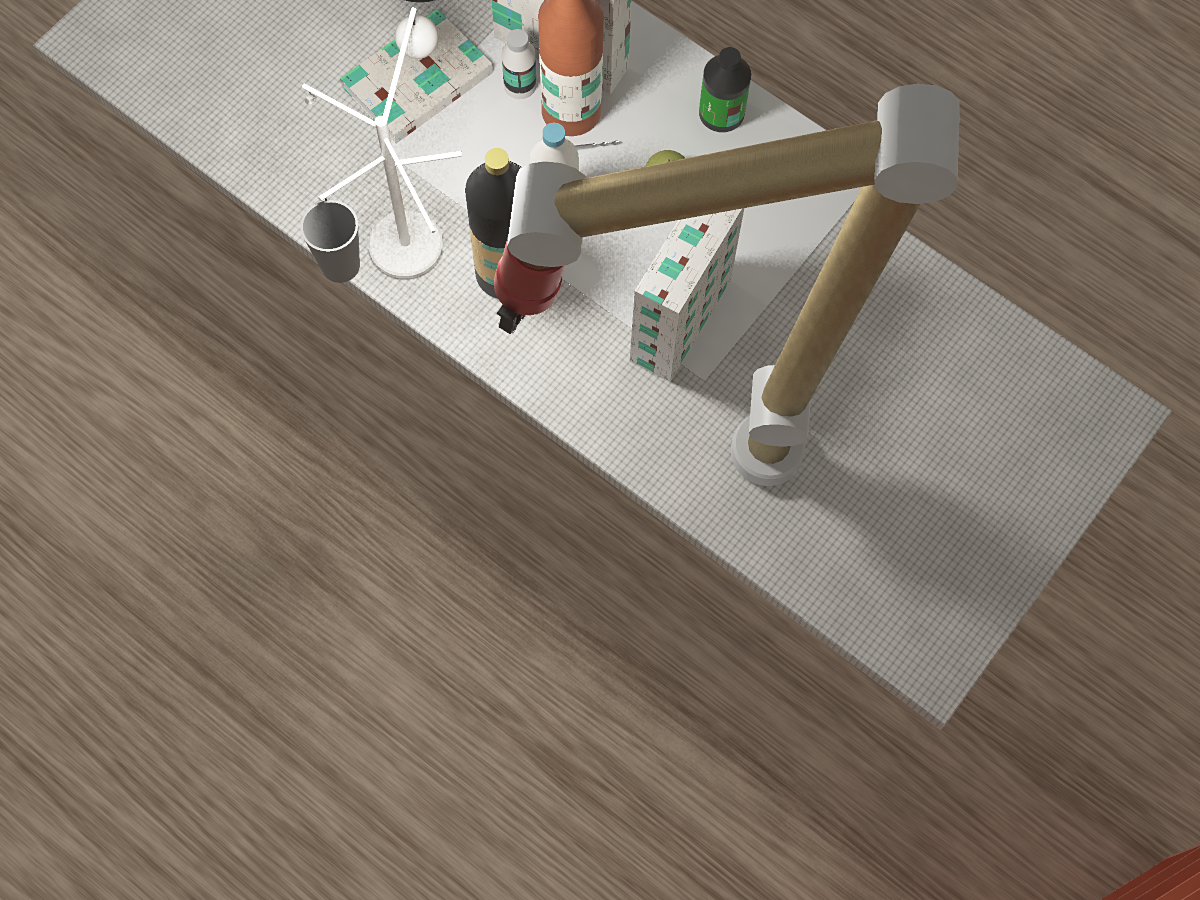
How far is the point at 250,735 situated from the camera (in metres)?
2.828

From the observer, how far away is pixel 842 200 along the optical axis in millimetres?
2439

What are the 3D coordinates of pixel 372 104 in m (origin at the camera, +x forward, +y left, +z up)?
(2.457, 0.329, 0.500)

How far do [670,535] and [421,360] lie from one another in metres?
0.555

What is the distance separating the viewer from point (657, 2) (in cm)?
335.1

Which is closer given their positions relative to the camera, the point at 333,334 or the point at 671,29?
the point at 671,29

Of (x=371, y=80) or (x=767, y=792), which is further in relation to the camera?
(x=767, y=792)

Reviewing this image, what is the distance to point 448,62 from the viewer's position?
2.483 m

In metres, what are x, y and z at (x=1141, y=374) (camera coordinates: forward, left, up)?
(3.081, -0.983, 0.137)

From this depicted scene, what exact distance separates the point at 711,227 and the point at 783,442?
291 millimetres

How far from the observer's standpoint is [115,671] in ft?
9.394

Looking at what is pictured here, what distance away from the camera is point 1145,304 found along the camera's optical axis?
10.272 ft

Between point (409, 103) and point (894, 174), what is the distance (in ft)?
3.657

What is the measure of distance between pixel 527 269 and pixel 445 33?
846 millimetres

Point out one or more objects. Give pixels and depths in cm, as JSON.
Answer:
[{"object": "bottle", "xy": [519, 65], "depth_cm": 241.2}]

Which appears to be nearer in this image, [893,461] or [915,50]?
[893,461]

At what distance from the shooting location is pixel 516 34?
7.843 feet

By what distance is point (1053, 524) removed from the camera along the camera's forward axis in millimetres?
2271
